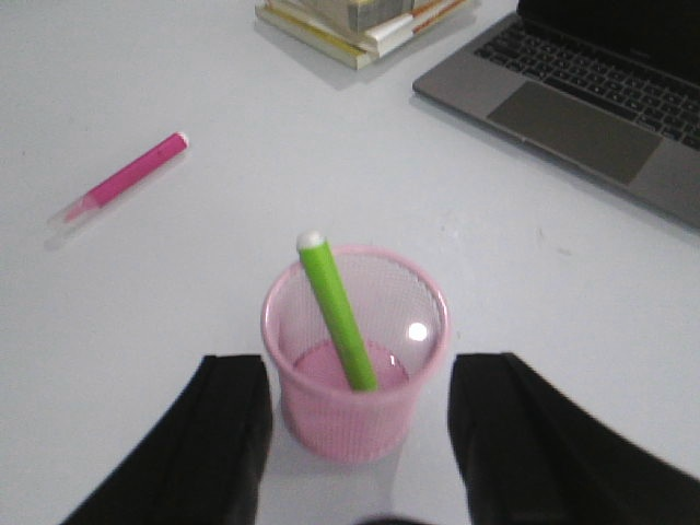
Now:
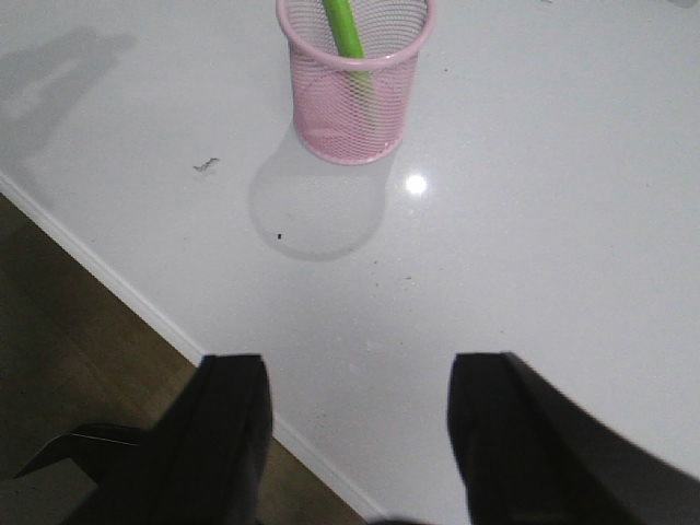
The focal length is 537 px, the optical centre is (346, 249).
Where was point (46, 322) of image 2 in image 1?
out of view
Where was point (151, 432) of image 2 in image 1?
on the gripper
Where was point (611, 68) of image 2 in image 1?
[653, 335]
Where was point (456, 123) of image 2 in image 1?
hidden
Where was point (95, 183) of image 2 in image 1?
[31, 506]
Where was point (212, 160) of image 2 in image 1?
hidden
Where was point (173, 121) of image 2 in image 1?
[139, 413]
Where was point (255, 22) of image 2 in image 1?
[247, 278]
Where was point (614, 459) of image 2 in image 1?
on the gripper
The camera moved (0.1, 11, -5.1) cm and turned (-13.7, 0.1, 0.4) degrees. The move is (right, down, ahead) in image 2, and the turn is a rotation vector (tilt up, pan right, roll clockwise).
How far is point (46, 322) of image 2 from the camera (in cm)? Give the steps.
In image 1: out of view, so can't triangulate
Depth by eye ≈ 105.5 cm
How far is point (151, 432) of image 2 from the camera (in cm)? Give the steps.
In image 1: it moves with the camera, so can't triangulate
Depth by eye ≈ 8.8 cm
